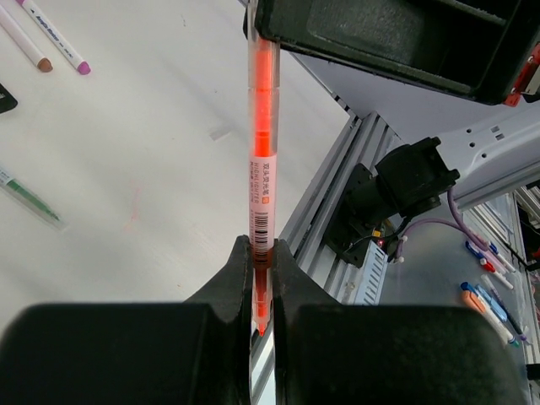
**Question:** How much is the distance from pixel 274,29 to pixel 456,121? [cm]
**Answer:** 71.0

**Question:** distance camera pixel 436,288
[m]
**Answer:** 0.555

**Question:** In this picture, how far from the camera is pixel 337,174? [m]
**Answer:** 0.550

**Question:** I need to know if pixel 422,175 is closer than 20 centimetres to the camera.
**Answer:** nope

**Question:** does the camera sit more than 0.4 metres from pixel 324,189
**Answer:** yep

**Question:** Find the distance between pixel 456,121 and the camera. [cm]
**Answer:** 67.2

